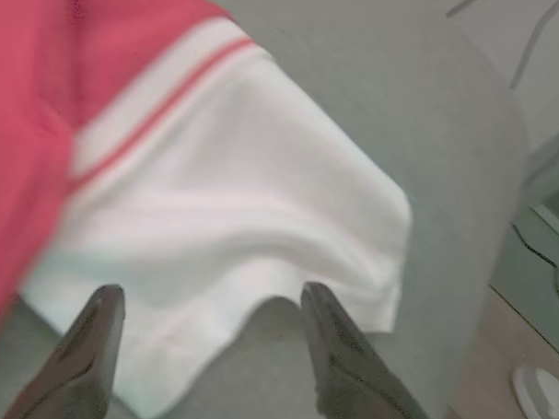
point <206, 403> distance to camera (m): 0.128
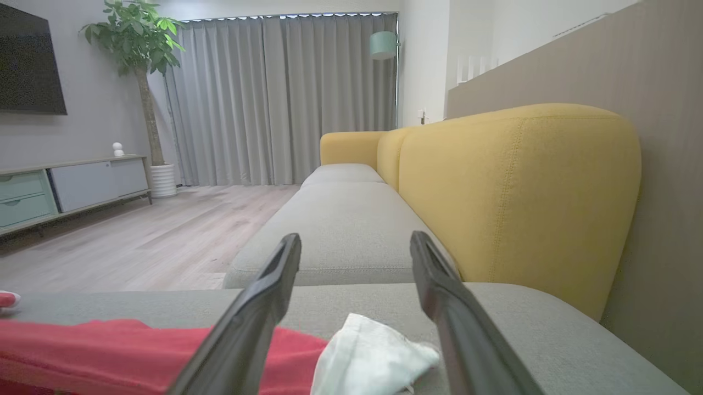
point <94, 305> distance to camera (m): 0.405
